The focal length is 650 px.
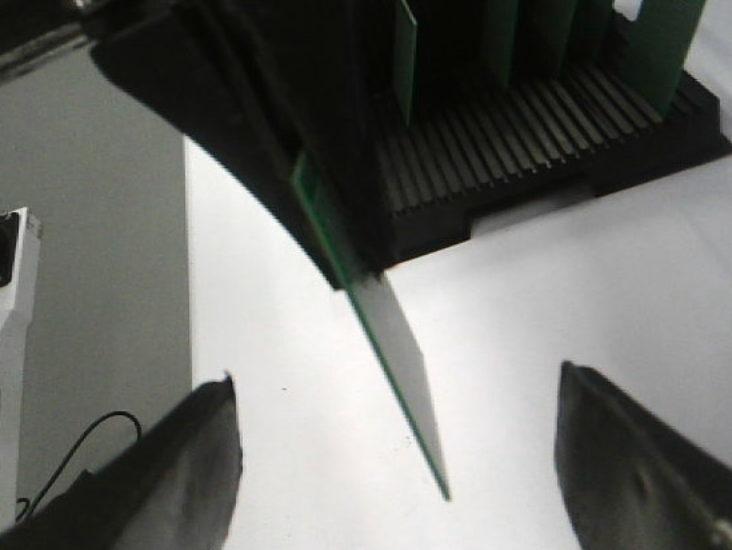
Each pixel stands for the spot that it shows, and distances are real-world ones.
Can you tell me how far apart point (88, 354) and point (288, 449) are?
1.071 m

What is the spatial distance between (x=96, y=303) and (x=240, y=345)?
1.079 metres

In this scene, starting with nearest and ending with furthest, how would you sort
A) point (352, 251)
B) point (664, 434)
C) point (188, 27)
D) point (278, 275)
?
point (664, 434)
point (188, 27)
point (352, 251)
point (278, 275)

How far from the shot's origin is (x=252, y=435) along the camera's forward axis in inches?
15.06

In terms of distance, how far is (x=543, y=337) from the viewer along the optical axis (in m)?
0.371

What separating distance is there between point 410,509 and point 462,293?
130mm

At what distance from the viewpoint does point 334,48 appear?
0.407ft

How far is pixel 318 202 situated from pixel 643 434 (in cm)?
7.0

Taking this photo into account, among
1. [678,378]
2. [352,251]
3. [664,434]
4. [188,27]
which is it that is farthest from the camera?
[678,378]

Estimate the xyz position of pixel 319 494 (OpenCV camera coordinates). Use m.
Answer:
(-0.024, 0.115, 0.353)

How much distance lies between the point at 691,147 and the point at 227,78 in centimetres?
36.7

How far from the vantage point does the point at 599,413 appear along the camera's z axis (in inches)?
3.74

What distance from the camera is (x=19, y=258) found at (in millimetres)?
533

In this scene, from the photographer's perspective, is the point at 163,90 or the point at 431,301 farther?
the point at 431,301

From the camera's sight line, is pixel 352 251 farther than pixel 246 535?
No

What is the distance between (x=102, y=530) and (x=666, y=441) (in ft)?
0.226

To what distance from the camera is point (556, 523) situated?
1.030 feet

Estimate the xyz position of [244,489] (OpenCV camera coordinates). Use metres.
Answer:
(-0.065, 0.115, 0.366)

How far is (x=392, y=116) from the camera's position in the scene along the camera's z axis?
18.66 inches

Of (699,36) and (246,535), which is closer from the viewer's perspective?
(246,535)

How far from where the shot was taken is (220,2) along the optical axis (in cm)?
12.1

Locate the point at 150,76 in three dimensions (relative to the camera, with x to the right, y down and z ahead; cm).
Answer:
(-4.0, -3.7, 12.3)

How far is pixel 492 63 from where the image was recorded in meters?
0.473
